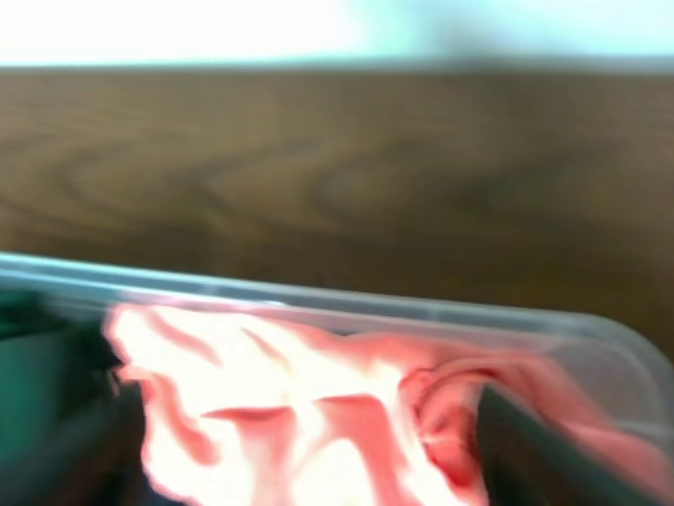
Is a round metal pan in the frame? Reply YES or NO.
NO
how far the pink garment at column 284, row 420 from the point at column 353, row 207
approx. 18.1 centimeters
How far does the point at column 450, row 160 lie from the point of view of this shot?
approx. 32.4 centimeters
